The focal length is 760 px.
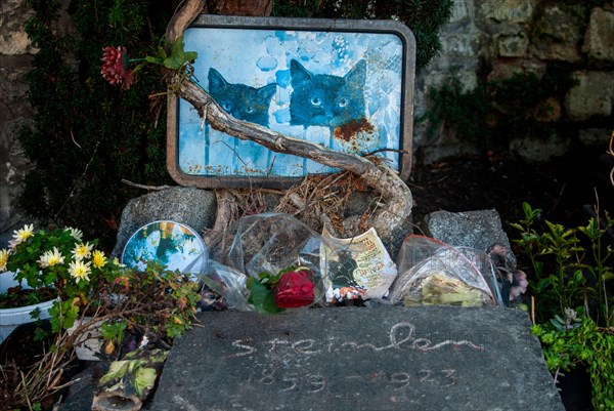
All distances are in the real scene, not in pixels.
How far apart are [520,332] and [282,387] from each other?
2.63 ft

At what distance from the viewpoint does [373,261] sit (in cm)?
290

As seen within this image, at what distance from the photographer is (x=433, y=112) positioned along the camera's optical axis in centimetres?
470

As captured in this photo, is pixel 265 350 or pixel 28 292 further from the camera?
pixel 28 292

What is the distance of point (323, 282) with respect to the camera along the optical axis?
9.06 ft

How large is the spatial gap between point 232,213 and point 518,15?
247cm

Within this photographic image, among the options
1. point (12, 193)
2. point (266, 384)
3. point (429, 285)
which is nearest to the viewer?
point (266, 384)

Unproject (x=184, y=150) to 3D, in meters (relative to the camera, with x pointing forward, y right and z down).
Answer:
(3.17, -0.51, -0.23)

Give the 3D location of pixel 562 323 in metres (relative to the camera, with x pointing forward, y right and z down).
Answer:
(2.65, 0.89, 0.41)

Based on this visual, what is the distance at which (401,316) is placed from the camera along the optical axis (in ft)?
8.34

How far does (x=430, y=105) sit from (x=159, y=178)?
1.97 metres

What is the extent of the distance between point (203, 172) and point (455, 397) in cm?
149

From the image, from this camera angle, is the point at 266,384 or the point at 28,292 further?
the point at 28,292

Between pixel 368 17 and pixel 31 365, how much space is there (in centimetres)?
216

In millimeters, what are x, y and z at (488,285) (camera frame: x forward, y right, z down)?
(2840, 677, 298)

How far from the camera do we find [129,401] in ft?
7.54

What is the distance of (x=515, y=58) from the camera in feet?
15.4

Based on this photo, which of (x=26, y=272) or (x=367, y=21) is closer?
(x=26, y=272)

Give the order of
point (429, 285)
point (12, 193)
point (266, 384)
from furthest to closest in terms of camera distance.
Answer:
point (12, 193) > point (429, 285) > point (266, 384)

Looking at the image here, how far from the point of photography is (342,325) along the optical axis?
2.51 meters

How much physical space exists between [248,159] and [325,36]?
60 cm

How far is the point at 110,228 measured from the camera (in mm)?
3605

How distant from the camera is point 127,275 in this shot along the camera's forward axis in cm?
250
